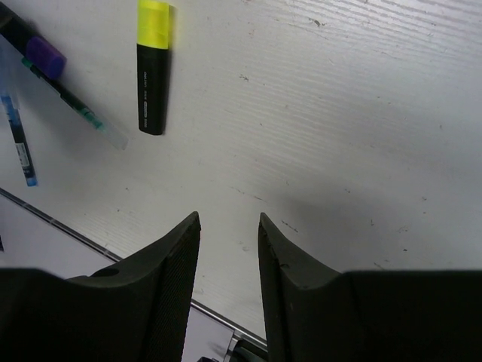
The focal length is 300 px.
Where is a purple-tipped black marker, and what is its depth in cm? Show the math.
Location: (16, 30)
Opposite edges: (19, 51), (36, 31)
Size in the image = √((36 - 19)² + (51 - 31)²) = 26 px
True size ≈ 2.5 cm
Depth = focal length × true size / size in the image = 300 × 2.5 / 26 = 28.8 cm
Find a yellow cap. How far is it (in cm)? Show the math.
Location: (153, 22)
Opposite edges: (138, 24), (169, 24)
Size in the image = 169 - 138 = 31 px
True size ≈ 2.4 cm
Depth = focal length × true size / size in the image = 300 × 2.4 / 31 = 23.2 cm
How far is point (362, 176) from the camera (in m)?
0.215
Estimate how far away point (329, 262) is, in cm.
25.1
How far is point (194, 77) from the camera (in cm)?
24.0
